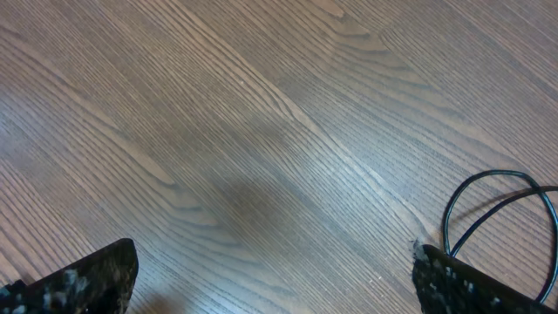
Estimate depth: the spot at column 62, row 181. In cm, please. Around 33.6 centimeters
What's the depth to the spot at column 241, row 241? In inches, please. Around 12.8 inches
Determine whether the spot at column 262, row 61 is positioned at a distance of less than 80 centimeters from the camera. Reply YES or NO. YES
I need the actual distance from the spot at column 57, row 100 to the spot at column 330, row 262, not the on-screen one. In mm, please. Around 380 millimeters
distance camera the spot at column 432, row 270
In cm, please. Around 8.5 centimeters
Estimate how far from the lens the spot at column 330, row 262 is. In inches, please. Around 12.6 inches
